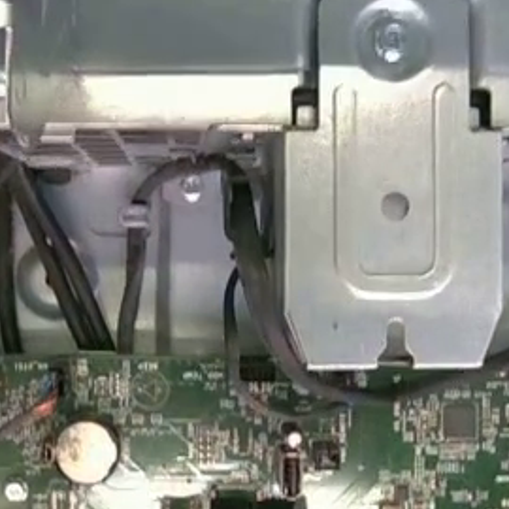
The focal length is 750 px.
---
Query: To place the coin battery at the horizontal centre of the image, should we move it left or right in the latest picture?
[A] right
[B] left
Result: A
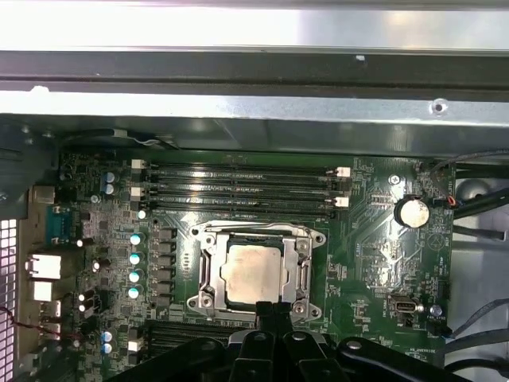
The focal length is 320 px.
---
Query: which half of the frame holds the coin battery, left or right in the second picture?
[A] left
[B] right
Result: B
